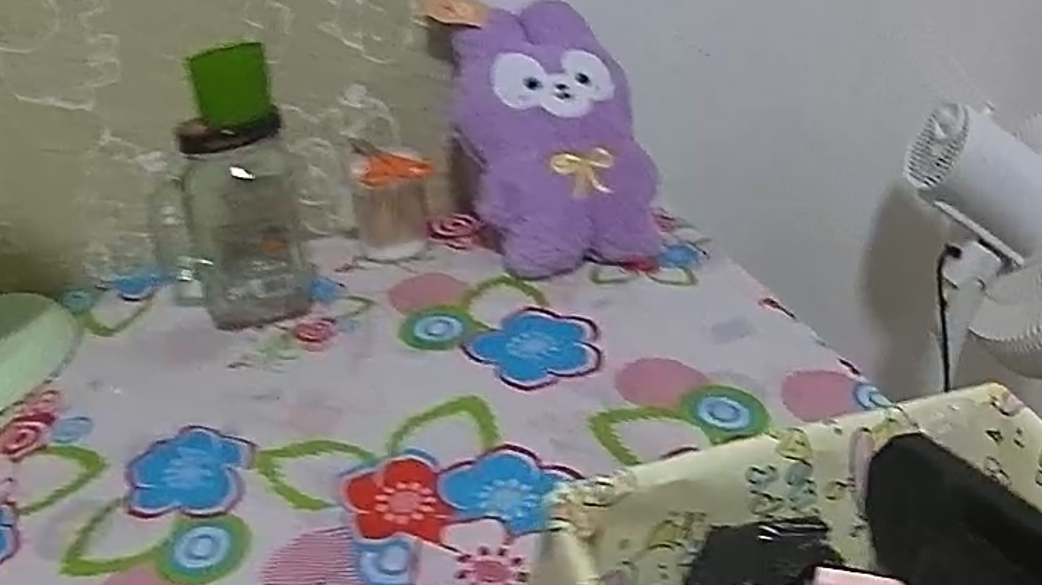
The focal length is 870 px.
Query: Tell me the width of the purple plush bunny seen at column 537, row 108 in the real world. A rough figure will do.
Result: The purple plush bunny seen at column 537, row 108: about 12 cm.
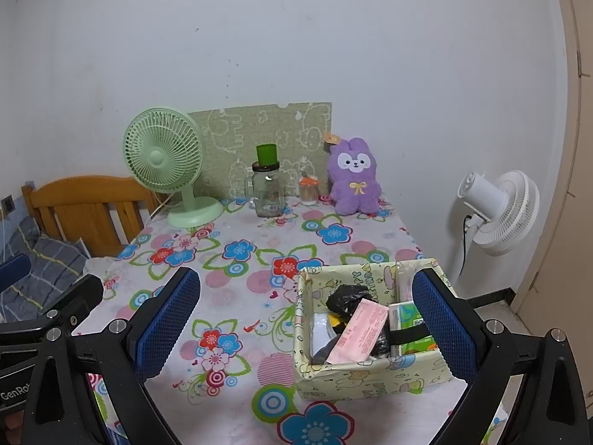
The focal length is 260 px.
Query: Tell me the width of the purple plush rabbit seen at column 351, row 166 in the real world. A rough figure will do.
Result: The purple plush rabbit seen at column 351, row 166: about 12 cm.
